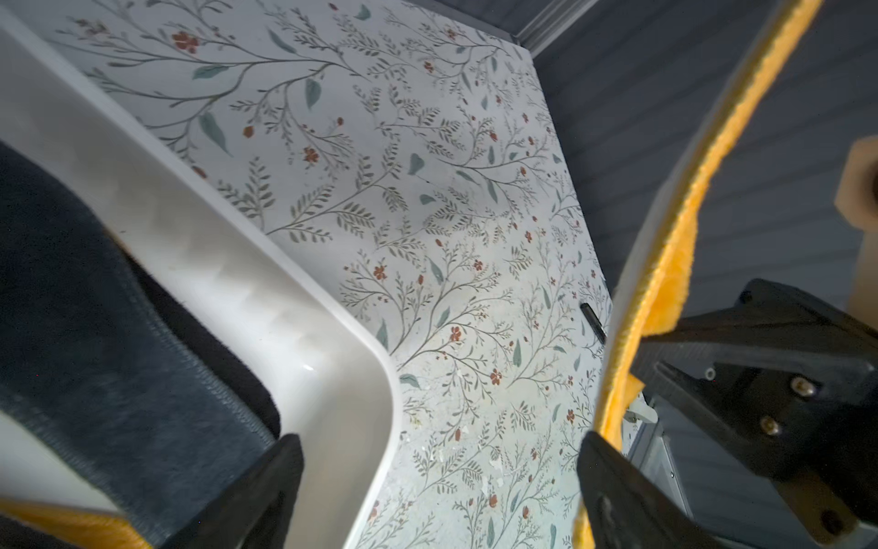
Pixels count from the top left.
Operator: After a 0.95in push forward along its pointing axis, is the end effector still shy of the fuzzy dark grey-blue insole seen at [118, 356]? Write 1 for yes and 0 for no.
Robot: 1
Operator: On which side, left or right, of the fingers is the white storage box seen at [332, 332]?
Robot: Left
Operator: Does the end effector have to travel left to line up with the fuzzy dark grey-blue insole seen at [118, 356]? Write 1 for yes and 0 for no.
Robot: 1
Operator: By how much should the gripper move forward to bring its tips level with the white storage box seen at [332, 332] in inches? Roughly is fine.
Robot: ~4in
